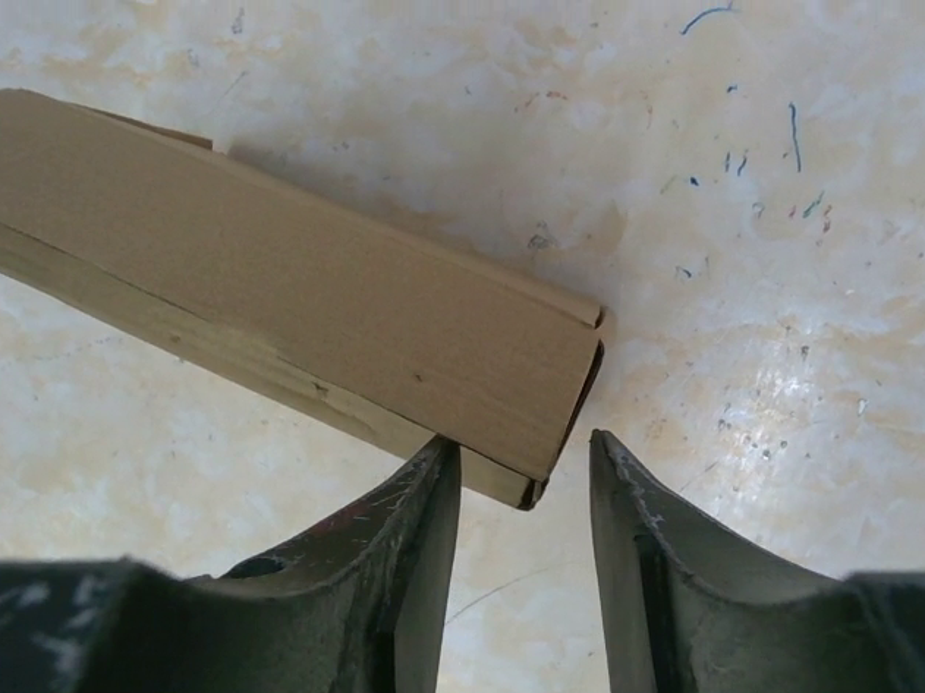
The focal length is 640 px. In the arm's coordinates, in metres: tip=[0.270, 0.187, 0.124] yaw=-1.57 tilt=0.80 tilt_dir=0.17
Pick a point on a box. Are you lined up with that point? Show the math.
Box: at (370, 325)
Spot straight below the gripper: (524, 443)
Error right in the picture ≈ -0.035 m
Error up in the picture ≈ 0.027 m
Picture right, in the arm's axes = (cos(yaw), sin(yaw)) = (cos(-1.57), sin(-1.57)) = (0.001, -1.000)
Picture up, in the arm's axes = (-sin(yaw), cos(yaw)) = (1.000, 0.001)
Move = error right · picture right + error up · picture up = -0.035 · (0.001, -1.000) + 0.027 · (1.000, 0.001) = (0.027, 0.035) m
Target = tip + move = (0.270, 0.187) + (0.027, 0.035) = (0.297, 0.222) m
Distance to move = √(0.027² + 0.035²) = 0.044 m
Lined up (within 0.02 m)? 0.044 ≥ 0.02, so no
